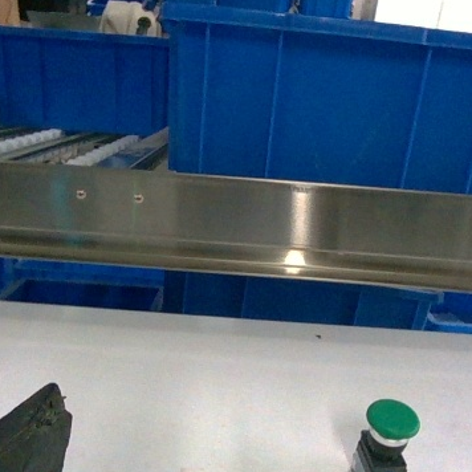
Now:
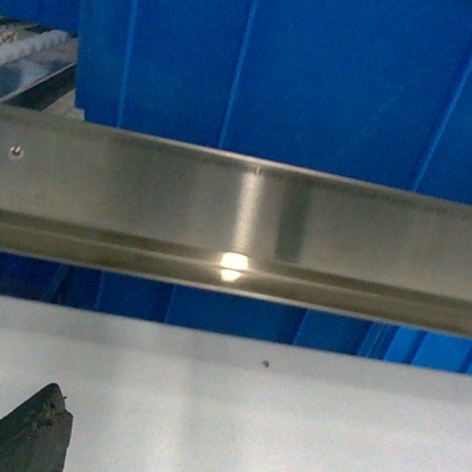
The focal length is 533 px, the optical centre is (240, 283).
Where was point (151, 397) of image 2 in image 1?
[239, 360]
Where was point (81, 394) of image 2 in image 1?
[191, 361]
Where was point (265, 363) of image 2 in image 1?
[318, 336]
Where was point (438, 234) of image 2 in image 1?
[421, 214]
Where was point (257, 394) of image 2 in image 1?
[315, 354]
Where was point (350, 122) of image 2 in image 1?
[349, 151]
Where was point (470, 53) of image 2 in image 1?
[417, 95]
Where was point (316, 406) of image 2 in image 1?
[360, 359]
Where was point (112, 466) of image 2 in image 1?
[219, 399]
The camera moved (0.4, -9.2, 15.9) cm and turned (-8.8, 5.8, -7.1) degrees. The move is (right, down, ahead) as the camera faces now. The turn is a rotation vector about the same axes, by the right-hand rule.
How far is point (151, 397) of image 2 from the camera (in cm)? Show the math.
Match in image 1: (239, 360)
Lens distortion: small
Without the rotation = (239, 360) rotated by (8.8, -5.8, 7.1) degrees = (181, 274)
Shift in y = 274 − 397 = -123 px
Pixels from centre = 274 − 283 = -9 px
Depth = (focal length × move down − pixels from centre × move ahead) / shift = (533 × (-9.2) − (-9) × 15.9) / (-123) = (-4903.6 − (-143.1)) / (-123) = -4760.5 / (-123) = 38.7 cm
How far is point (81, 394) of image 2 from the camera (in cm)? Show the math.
Match in image 1: (191, 361)
Lens distortion: small
Without the rotation = (191, 361) rotated by (8.8, -5.8, 7.1) degrees = (132, 269)
Shift in y = 269 − 394 = -125 px
Pixels from centre = 269 − 283 = -14 px
Depth = (focal length × move down − pixels from centre × move ahead) / shift = (533 × (-9.2) − (-14) × 15.9) / (-125) = (-4903.6 − (-222.6)) / (-125) = -4681 / (-125) = 37.4 cm
